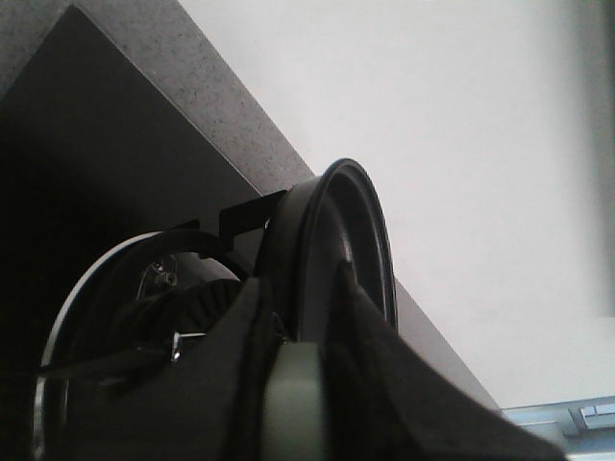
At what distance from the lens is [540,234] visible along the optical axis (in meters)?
0.583

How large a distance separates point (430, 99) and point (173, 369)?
15.84 inches

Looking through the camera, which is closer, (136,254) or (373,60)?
(136,254)

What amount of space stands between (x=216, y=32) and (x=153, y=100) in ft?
0.371

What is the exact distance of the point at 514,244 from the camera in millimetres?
602

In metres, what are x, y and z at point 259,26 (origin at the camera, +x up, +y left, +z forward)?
(0.149, 0.039, 0.386)

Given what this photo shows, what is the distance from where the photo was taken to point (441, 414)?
0.061 metres

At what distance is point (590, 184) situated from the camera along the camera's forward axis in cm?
50.8

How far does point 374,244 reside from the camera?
273mm

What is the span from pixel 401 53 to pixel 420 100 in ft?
0.178

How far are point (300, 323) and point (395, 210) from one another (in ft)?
1.441

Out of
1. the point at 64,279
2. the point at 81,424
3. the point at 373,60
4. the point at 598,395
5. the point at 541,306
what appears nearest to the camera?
the point at 81,424

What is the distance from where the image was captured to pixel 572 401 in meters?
1.062

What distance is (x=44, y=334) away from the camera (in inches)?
7.91

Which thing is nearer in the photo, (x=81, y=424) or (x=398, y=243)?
(x=81, y=424)

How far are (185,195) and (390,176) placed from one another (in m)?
0.263

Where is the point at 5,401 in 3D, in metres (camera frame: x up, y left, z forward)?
(-0.073, 0.115, 0.179)

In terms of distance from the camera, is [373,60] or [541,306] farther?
[541,306]

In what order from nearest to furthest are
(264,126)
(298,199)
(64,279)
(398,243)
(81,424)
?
(81,424) → (298,199) → (64,279) → (264,126) → (398,243)

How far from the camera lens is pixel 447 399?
65 mm

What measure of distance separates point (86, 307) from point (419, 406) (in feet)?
0.609

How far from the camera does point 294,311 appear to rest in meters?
0.138

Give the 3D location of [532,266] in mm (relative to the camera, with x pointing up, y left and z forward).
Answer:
(-77, -302, 639)
